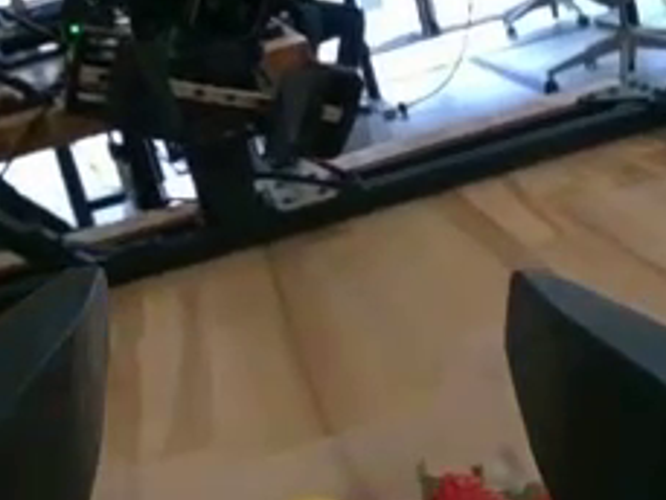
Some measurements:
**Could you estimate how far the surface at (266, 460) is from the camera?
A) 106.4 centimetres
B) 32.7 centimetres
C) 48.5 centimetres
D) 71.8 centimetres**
C)

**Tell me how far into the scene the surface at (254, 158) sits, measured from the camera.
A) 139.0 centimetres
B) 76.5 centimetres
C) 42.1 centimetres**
B)

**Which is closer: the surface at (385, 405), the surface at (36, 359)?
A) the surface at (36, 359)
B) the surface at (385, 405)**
A)

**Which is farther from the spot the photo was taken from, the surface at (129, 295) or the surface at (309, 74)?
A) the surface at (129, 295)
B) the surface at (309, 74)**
A)

